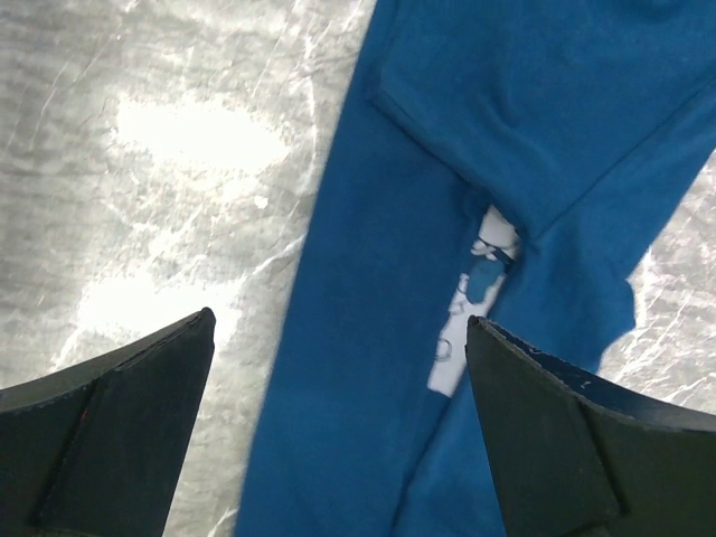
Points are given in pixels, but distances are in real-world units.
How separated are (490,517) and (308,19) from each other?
1.147 ft

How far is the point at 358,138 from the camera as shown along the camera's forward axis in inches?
9.92

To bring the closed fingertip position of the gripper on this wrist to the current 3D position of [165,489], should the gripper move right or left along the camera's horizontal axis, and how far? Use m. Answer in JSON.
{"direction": "left", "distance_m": 0.044}

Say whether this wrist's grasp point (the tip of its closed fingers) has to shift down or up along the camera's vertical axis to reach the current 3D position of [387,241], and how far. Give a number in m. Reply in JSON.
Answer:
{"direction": "up", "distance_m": 0.036}

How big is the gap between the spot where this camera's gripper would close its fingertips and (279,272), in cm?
12.2

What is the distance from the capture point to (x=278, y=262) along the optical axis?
10.31 inches

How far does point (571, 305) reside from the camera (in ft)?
0.94

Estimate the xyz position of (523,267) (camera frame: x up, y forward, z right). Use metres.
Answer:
(0.002, 0.280, 0.107)

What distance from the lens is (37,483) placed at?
68 millimetres

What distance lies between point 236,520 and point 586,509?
11.11 inches

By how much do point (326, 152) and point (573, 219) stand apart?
0.16 metres

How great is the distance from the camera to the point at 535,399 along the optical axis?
91mm

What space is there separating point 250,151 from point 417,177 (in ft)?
0.32

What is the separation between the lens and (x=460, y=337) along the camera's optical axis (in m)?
0.29

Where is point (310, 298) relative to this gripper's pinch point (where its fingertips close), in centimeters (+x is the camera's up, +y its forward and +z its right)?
(0.1, 11.8, -2.2)

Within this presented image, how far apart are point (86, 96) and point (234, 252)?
112 millimetres

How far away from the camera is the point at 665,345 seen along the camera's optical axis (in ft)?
1.03

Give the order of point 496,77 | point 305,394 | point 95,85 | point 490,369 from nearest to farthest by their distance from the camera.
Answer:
point 490,369, point 95,85, point 496,77, point 305,394

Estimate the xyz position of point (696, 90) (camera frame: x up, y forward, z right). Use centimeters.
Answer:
(11.4, 27.3, 21.4)

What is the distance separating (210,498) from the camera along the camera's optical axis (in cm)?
28.9

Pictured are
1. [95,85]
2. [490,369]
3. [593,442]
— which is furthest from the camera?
[95,85]

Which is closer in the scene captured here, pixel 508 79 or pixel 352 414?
pixel 508 79

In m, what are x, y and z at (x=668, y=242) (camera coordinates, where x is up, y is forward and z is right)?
(0.020, 0.296, 0.213)

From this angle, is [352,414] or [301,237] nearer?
[301,237]

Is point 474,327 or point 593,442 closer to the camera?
point 593,442

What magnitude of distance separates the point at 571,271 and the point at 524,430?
0.22m

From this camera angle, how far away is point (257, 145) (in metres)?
0.25
